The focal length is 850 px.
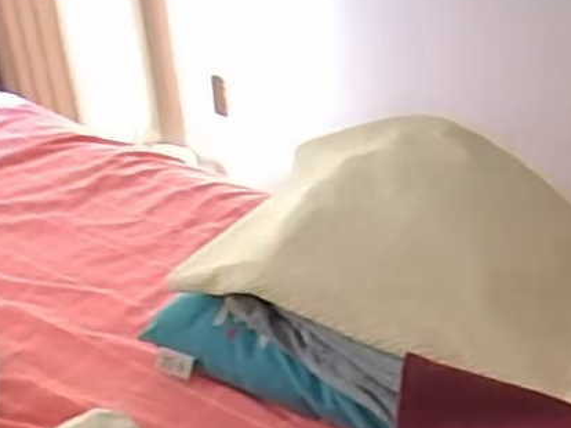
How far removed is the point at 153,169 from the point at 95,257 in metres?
0.262

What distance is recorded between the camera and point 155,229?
46.43 inches

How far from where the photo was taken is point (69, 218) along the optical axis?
4.099 feet

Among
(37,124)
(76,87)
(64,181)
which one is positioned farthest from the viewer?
(76,87)

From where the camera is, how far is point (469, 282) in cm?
74.3

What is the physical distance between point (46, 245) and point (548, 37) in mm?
788

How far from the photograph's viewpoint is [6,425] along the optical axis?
86.5 cm

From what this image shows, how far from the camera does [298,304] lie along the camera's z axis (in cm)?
73.5

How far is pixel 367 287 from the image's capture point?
28.59 inches

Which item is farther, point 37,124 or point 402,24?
point 37,124

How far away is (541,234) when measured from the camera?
80.2 centimetres

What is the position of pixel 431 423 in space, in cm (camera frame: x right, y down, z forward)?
(10.7, 15.2, 63.5)

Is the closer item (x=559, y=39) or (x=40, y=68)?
(x=559, y=39)

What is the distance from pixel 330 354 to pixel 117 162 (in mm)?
765

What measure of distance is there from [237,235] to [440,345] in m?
0.273

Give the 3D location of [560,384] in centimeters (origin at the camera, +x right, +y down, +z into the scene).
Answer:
(21.9, 13.5, 68.3)

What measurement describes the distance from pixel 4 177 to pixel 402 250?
0.843m

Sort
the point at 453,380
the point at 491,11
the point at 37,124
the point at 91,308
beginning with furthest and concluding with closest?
the point at 37,124
the point at 491,11
the point at 91,308
the point at 453,380

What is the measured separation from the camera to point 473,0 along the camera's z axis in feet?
3.774

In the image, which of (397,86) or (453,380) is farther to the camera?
(397,86)

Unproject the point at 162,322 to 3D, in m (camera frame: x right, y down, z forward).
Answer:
(-0.126, 0.110, 0.894)

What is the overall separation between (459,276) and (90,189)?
2.408 ft

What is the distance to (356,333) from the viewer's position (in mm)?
702
